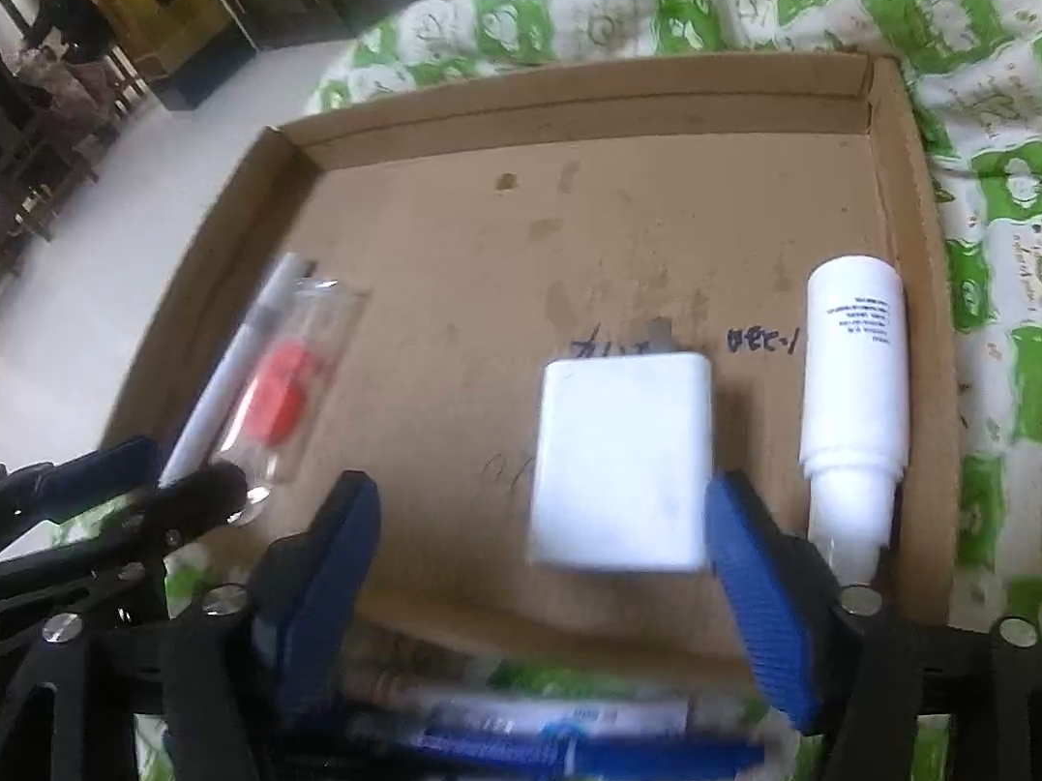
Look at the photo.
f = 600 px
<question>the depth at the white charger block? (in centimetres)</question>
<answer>14.4 centimetres</answer>
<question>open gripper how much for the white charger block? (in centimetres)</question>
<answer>4.5 centimetres</answer>
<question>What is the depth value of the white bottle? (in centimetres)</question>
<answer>13.1 centimetres</answer>
